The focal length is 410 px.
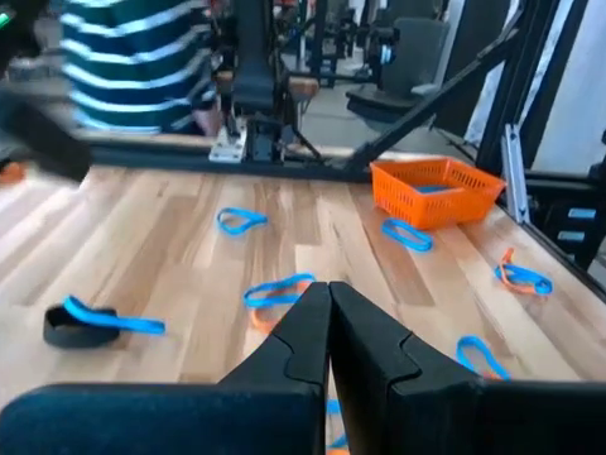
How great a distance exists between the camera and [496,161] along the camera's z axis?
63.6 cm

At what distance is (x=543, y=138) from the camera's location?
2.84 m

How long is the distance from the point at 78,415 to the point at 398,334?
54mm

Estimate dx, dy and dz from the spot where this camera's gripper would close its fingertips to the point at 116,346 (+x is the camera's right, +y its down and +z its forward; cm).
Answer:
(-14.8, 7.0, 19.3)

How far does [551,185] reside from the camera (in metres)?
0.67

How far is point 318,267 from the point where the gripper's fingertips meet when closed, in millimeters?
319

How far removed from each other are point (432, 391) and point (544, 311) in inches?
16.26

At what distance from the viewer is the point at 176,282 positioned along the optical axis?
0.38 metres

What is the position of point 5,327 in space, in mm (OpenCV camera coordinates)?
(-230, 78, 308)

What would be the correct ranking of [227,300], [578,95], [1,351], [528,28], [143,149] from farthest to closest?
[578,95], [143,149], [528,28], [227,300], [1,351]

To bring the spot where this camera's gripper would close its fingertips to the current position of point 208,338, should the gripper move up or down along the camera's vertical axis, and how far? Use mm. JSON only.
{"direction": "down", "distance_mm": 67}

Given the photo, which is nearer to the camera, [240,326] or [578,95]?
[240,326]

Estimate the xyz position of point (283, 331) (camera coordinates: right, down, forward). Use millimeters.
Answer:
(-4, 19, 74)

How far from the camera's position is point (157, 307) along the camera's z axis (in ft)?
1.14

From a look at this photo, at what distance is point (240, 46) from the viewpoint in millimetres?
524

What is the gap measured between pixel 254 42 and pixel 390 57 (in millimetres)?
1074

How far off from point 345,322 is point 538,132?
127.70 inches

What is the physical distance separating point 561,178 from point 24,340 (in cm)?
77.7

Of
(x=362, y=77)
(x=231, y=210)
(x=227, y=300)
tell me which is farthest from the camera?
(x=362, y=77)

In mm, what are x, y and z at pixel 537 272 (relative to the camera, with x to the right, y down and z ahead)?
(260, 50, 457)

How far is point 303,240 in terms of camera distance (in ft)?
1.55

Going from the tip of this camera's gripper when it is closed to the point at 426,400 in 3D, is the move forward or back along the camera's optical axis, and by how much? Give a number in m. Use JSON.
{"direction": "back", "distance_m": 0.061}

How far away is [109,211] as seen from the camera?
0.49 metres

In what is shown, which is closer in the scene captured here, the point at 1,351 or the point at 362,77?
the point at 1,351

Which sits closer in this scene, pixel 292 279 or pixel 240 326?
pixel 240 326

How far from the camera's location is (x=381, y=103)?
2389 mm

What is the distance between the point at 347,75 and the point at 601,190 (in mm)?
1307
